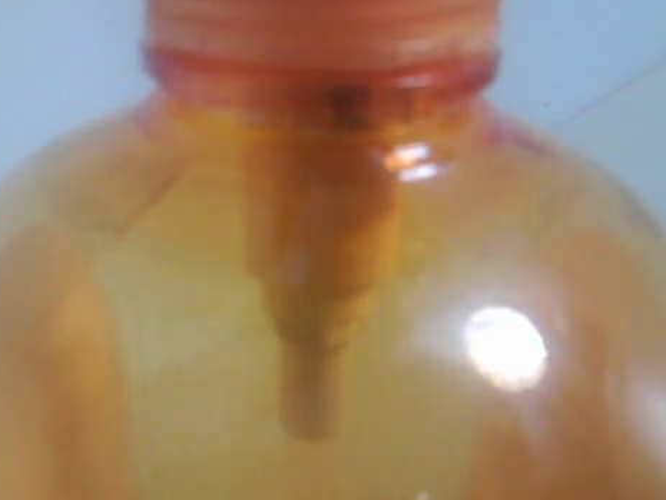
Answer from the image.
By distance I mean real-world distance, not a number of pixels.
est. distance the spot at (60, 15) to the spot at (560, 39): 10 inches
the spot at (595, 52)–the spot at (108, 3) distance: 10 inches
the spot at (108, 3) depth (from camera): 13 inches
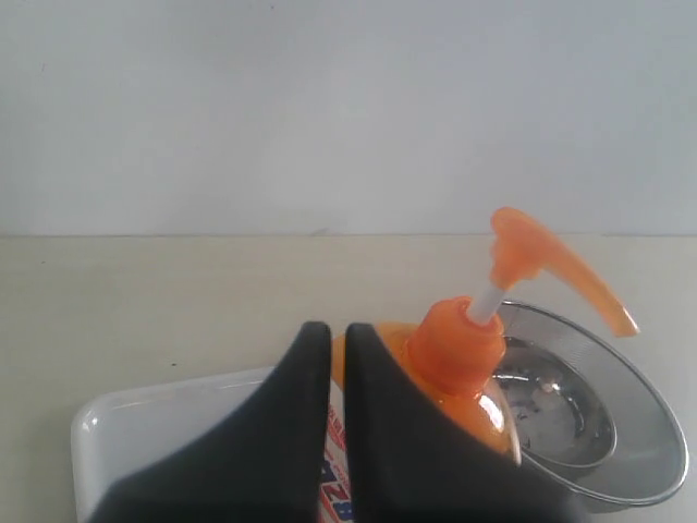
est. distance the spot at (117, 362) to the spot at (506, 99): 21 inches
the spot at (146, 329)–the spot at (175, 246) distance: 5 inches
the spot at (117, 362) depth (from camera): 18 inches
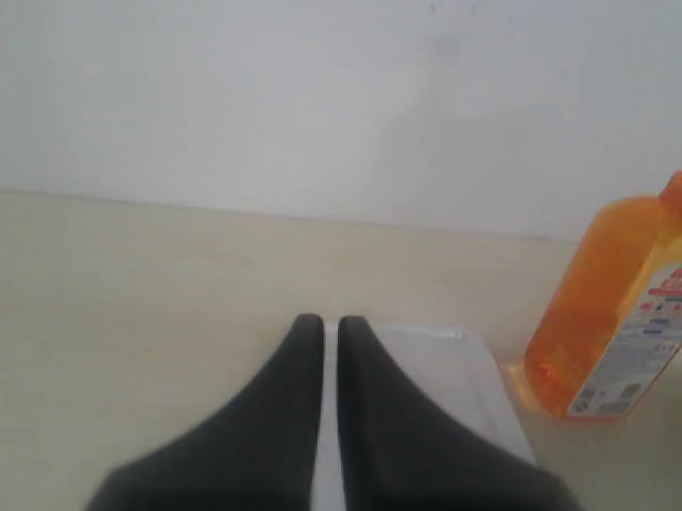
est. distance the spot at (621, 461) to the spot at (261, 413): 19 inches
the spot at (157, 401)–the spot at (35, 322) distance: 6 inches
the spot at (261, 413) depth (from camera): 3 inches
